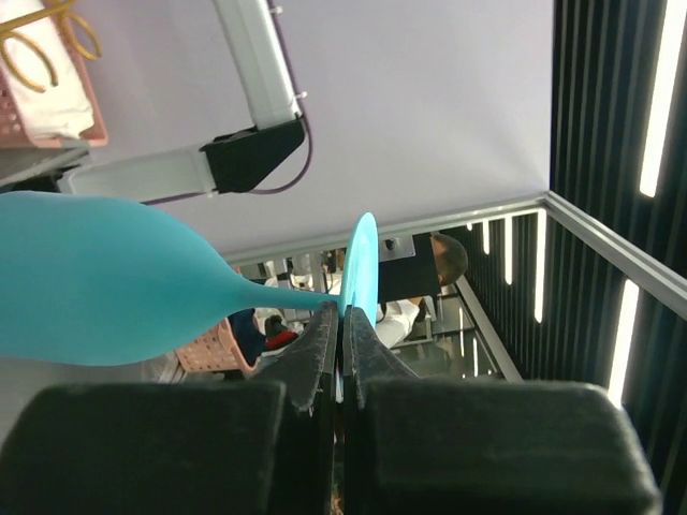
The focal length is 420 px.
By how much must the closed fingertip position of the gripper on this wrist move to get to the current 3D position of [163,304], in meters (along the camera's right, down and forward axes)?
(-0.060, -0.001, -0.004)

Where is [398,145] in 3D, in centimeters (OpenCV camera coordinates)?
(11.2, -23.2, 85.4)

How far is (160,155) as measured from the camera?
1.691ft

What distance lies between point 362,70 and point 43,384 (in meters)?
0.75

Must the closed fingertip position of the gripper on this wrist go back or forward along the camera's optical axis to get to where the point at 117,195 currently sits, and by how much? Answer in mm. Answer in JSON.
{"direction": "forward", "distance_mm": 384}

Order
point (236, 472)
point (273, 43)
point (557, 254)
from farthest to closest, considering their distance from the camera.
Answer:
point (557, 254) → point (273, 43) → point (236, 472)

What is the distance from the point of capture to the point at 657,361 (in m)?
2.54

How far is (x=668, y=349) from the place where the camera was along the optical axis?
8.005ft

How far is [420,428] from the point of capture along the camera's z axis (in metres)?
0.03

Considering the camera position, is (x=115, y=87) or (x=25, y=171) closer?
(x=25, y=171)

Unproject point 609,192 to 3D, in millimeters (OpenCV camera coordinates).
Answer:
(1621, -408, 2539)

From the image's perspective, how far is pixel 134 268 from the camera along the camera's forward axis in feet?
0.46

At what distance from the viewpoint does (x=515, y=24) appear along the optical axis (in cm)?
75.7

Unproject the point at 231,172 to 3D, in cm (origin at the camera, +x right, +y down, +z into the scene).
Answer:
(-13.7, -10.6, 51.1)

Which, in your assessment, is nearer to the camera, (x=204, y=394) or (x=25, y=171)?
(x=204, y=394)

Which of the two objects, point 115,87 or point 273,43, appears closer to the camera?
point 273,43

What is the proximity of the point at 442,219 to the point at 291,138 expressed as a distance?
0.51 m

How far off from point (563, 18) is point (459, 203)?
2.57m

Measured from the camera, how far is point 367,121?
830 millimetres

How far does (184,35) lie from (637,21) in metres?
2.36

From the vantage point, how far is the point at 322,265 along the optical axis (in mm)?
1103

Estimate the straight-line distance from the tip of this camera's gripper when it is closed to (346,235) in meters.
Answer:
0.78

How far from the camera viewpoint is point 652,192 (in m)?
2.20

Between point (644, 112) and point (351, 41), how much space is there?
2115mm

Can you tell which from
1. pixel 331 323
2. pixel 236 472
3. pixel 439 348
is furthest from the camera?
pixel 439 348

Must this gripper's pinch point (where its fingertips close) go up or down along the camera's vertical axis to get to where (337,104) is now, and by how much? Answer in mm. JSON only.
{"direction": "up", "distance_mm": 317}

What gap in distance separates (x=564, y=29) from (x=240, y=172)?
119.07 inches
